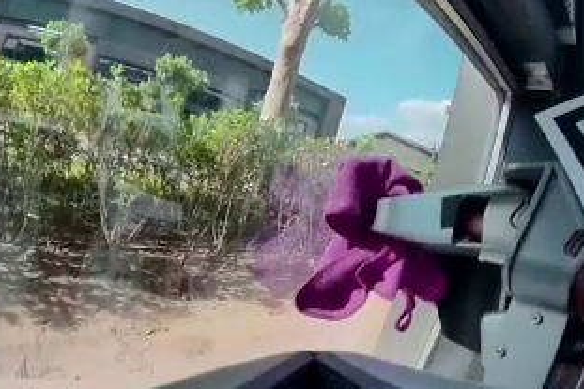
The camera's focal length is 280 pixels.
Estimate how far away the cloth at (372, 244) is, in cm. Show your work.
True size ≈ 8.7 cm
Edges: (329, 230), (444, 267)
Size in the image = √((444 − 329)² + (267 − 230)²) = 121 px
Depth = focal length × true size ÷ size in the image = 280 × 8.7 ÷ 121 = 20.1 cm
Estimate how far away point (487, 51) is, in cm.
29.9
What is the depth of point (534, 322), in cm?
10.6
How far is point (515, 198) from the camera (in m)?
0.126
